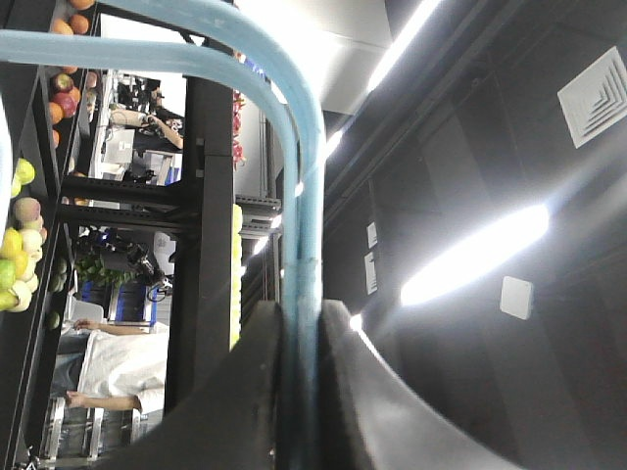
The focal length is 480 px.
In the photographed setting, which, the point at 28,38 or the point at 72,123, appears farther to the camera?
the point at 72,123

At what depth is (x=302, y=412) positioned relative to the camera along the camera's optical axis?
0.311 ft

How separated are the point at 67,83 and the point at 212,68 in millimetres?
1877

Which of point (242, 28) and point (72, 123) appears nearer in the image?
point (242, 28)

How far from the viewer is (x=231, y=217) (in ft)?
5.20

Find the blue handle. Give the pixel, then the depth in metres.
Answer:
[299, 225], 0.125 metres

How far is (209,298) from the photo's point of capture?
57.43 inches

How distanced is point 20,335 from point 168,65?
5.383 ft

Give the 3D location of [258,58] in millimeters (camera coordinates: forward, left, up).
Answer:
(113, 10, 36)

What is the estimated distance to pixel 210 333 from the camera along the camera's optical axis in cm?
141.2

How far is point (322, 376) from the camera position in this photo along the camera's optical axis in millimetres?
103

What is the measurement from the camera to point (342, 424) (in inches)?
3.19

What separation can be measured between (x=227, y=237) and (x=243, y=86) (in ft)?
4.72

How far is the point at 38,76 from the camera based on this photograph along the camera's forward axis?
125.7 centimetres

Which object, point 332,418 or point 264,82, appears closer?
point 332,418

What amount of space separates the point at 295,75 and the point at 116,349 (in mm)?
2844

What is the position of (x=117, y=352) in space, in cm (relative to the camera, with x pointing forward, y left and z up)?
(264.7, 100.4, -75.4)

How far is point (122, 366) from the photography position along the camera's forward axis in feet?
8.52
